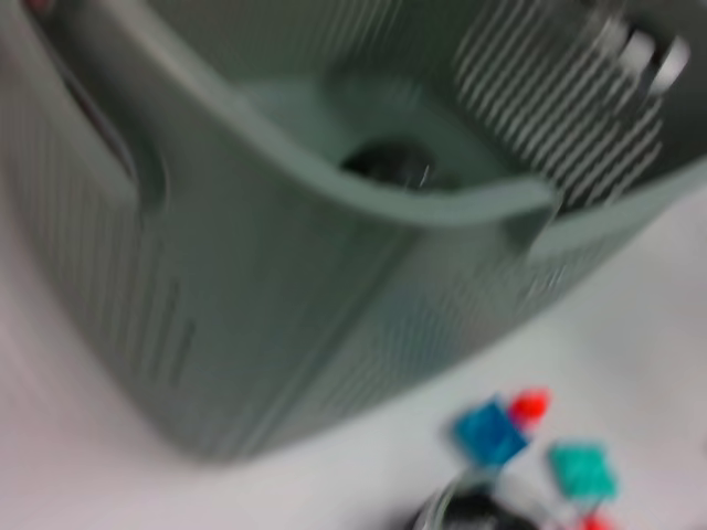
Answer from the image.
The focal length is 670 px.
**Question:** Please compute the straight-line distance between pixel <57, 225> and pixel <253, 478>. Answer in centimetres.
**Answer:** 14.0 cm

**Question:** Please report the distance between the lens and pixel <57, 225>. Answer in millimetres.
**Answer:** 283 mm

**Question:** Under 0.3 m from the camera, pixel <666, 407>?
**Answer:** No

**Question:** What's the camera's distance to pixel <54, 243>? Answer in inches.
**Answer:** 11.7 in

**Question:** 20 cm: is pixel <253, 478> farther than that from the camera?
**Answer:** Yes

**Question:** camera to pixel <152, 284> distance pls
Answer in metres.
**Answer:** 0.236 m

